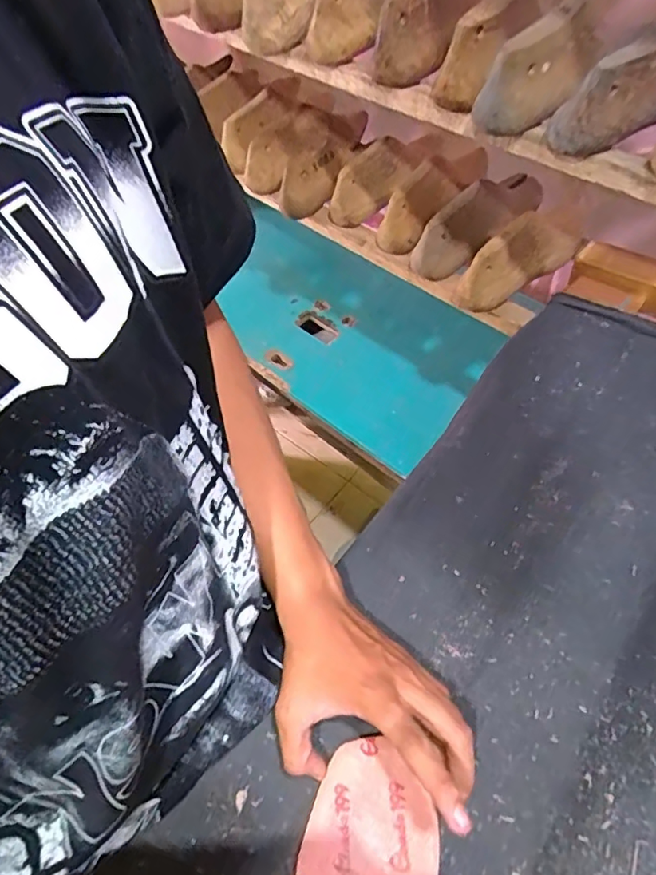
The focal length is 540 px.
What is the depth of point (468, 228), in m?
0.664
